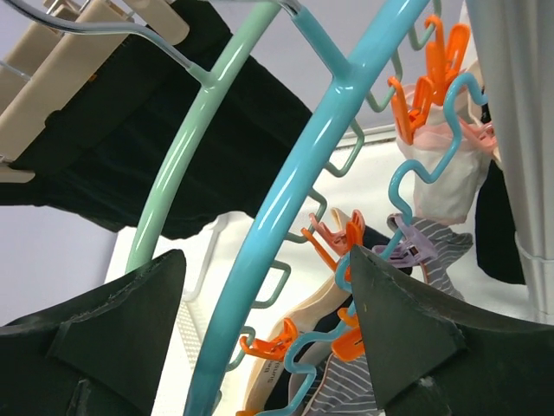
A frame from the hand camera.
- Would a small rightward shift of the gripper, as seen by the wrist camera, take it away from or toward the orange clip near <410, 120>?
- Toward
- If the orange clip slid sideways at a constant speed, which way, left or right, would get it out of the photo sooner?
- Right
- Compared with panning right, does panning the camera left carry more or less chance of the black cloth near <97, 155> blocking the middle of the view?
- More
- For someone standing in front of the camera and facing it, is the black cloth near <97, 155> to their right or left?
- Right
